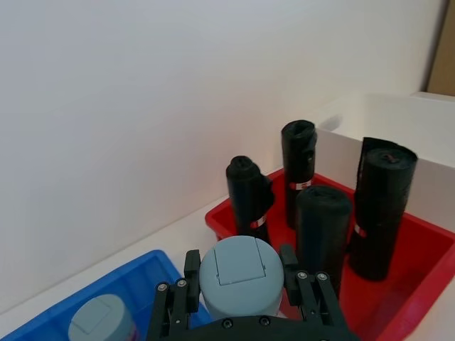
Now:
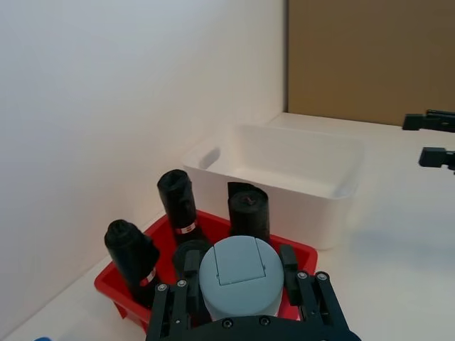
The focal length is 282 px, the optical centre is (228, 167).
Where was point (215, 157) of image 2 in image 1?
[336, 125]
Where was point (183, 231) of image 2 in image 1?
[297, 187]
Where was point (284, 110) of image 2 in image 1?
[422, 89]
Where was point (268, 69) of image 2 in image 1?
[413, 37]
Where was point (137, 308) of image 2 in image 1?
hidden
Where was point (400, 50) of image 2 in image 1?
out of view
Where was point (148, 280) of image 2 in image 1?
[258, 224]
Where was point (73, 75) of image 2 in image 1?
[215, 15]
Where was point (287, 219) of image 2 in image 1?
[423, 200]
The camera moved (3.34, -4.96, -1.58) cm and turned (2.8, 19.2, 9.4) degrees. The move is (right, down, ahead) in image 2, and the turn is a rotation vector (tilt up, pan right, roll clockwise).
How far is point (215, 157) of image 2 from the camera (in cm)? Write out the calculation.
Same point in image 1: (336, 125)
Lens distortion: small
Without the rotation = (336, 125) rotated by (-2.8, -19.2, -9.4) degrees = (230, 133)
Shift in y = 133 − 157 = -24 px
Pixels from centre = 133 − 167 = -34 px
Depth = (focal length × move down − pixels from centre × move ahead) ÷ shift = (282 × (-4.96) − (-34) × (-1.58)) ÷ (-24) = (-1398.72 − 53.72) ÷ (-24) = -1452.44 ÷ (-24) = 60.5 cm
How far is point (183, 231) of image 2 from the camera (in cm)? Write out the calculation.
Same point in image 1: (297, 187)
Lens distortion: small
Without the rotation = (297, 187) rotated by (-2.8, -19.2, -9.4) degrees = (205, 197)
Shift in y = 197 − 231 = -34 px
Pixels from centre = 197 − 167 = 30 px
Depth = (focal length × move down − pixels from centre × move ahead) ÷ shift = (282 × (-4.96) − 30 × (-1.58)) ÷ (-34) = (-1398.72 − (-47.4)) ÷ (-34) = -1351.32 ÷ (-34) = 39.7 cm
